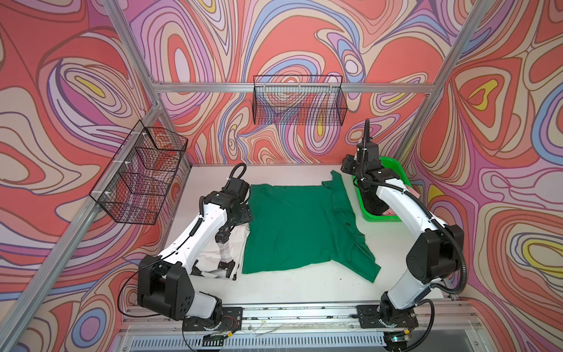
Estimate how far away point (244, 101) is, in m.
0.996
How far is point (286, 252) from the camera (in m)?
0.904
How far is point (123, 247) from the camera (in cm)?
75.9
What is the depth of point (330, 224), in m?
0.979
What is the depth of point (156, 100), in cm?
94.3
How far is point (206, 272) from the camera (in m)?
0.817
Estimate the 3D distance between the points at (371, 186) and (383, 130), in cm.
63.3
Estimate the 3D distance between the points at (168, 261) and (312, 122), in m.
0.904
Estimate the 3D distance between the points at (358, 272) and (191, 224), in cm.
65.9
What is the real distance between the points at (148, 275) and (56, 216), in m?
0.342
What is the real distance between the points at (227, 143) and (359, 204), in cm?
75.1
